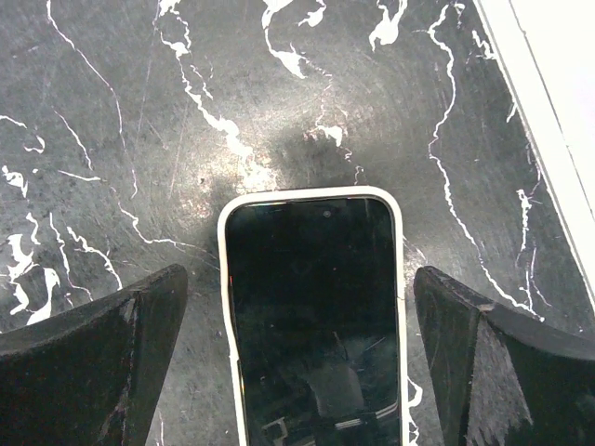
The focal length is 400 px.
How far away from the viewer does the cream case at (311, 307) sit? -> 175 mm
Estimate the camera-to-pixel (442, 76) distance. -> 167 mm
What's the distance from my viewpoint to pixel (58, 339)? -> 81 mm
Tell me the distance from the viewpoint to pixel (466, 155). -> 171 mm
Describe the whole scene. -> A glossy black, phone-like object with a cream rim lies on a dark surface with white marble-like veins. Two dark gripper fingers reach in from the lower left and lower right, on either side of it. A white edge runs along the upper right of the view.
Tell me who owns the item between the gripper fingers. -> Can't tell from the photo.
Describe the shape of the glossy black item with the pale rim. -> It is a rectangle with rounded corners.
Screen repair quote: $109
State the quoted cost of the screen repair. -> $109
